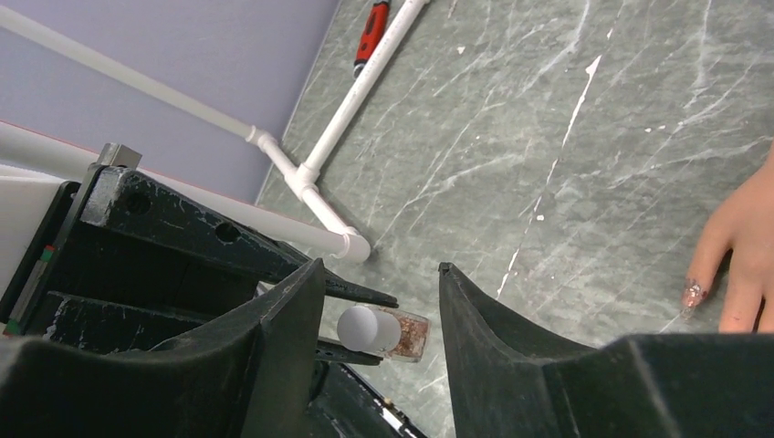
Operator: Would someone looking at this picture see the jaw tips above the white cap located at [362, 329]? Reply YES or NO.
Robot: YES
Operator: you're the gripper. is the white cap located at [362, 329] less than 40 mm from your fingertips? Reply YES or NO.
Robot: YES
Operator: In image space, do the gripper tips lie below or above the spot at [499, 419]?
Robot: above
